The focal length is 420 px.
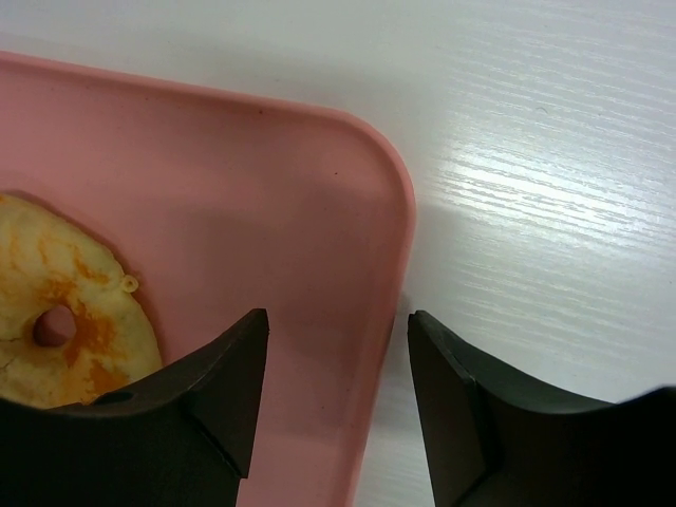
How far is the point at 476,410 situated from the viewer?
3.00 inches

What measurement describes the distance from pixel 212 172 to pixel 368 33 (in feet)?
0.238

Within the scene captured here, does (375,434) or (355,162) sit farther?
(375,434)

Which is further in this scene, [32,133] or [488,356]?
[32,133]

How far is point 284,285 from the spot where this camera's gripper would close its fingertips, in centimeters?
2.5

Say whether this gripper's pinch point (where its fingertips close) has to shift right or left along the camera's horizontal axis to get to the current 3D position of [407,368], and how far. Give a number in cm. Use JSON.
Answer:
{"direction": "right", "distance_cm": 2.6}

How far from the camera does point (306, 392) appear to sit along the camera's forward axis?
6.52 inches

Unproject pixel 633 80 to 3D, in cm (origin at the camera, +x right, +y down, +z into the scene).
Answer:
(9.2, -5.7, 13.2)

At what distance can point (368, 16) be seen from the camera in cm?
13.7

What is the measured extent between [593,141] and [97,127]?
17.6cm

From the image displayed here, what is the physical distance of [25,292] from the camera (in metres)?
0.151

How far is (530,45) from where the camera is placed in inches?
5.24

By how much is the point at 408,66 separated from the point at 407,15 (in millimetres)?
16

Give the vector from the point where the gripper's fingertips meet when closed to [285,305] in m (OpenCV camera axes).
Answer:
(-0.020, -0.004, 0.010)

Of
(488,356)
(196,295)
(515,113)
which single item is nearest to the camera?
(488,356)

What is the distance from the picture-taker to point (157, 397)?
7.4 cm

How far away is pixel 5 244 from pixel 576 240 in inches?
7.84

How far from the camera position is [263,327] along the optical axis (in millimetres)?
140

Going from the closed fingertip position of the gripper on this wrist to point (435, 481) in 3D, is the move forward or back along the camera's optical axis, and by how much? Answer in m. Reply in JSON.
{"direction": "back", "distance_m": 0.038}

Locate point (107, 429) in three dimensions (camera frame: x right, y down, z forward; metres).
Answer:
(-0.028, 0.020, 0.048)

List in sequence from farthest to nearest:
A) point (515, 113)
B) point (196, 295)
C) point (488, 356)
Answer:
point (196, 295) → point (515, 113) → point (488, 356)

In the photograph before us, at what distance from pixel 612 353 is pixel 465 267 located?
62mm

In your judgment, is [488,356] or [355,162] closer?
[488,356]

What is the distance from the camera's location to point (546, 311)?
5.87 inches

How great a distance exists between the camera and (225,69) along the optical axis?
0.145 m

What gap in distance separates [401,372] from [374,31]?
0.122 m

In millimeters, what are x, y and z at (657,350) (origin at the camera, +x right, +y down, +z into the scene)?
(112, 33, 148)
